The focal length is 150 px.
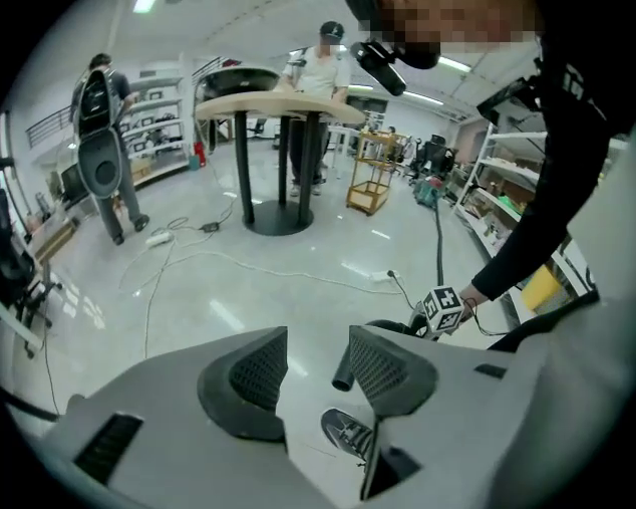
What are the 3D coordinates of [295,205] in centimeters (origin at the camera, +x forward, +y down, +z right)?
(136.0, -45.7, -20.9)

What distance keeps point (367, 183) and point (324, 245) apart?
1.346m

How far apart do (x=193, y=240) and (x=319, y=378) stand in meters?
1.094

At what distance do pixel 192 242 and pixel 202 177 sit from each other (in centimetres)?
182.2

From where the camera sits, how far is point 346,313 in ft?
2.154

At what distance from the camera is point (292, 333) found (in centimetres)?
56.2

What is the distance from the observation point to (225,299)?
2.033 feet

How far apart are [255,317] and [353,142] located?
6227mm

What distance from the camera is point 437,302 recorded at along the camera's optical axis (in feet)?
0.838

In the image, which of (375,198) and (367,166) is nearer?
(375,198)

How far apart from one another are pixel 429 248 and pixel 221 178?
8.902 feet

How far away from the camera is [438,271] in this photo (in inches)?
36.59

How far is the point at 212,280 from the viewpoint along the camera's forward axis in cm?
67.9

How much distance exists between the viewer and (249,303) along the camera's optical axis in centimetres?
62.9

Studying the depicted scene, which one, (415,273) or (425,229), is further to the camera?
(425,229)

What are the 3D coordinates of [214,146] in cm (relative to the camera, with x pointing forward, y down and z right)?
(86.4, -81.5, -78.3)

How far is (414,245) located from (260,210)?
1345 millimetres

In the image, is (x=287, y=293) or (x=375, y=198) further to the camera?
(x=375, y=198)

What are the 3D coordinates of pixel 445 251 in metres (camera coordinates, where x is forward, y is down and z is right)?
(1.174, -0.025, 1.195)

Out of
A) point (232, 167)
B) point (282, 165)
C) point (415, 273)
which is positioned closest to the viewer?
point (415, 273)

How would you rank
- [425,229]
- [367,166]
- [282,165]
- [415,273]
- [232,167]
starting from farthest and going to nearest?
[367,166]
[232,167]
[425,229]
[282,165]
[415,273]

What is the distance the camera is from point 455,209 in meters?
2.155

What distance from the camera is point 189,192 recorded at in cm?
145.2
